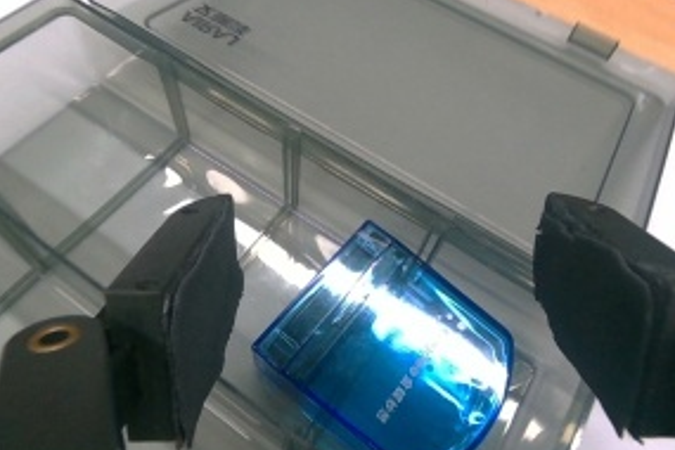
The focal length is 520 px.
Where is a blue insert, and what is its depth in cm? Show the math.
Pixel: (382, 344)
Opposite edges: (306, 288), (483, 434)
Size in pixels = √((483 - 306)² + (434 - 288)²) = 229 px
Actual size ≈ 5.7 cm
Distance from the camera = focal length · actual size / size in pixels = 520 · 5.7 / 229 = 12.9 cm
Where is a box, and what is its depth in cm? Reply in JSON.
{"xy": [287, 72], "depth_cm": 20.8}
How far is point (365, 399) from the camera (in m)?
0.126
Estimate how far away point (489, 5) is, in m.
0.247
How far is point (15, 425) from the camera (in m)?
0.051
